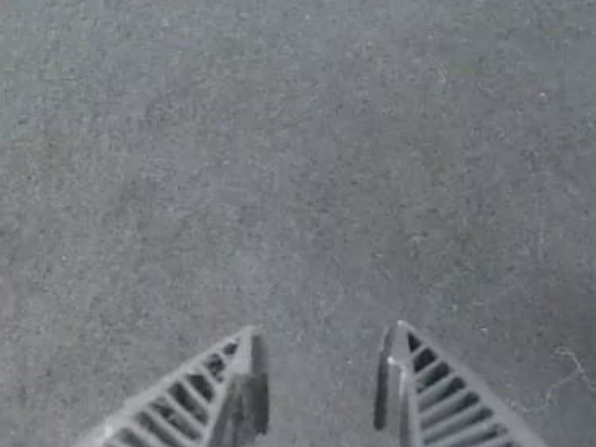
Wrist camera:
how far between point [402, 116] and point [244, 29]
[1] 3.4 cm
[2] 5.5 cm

2

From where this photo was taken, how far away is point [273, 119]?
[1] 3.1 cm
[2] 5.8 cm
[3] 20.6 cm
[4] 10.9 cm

3

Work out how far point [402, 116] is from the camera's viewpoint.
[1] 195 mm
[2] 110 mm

1

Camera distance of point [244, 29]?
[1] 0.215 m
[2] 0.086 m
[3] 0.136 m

1

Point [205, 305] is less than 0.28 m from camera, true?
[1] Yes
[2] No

1

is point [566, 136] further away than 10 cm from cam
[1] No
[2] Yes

2

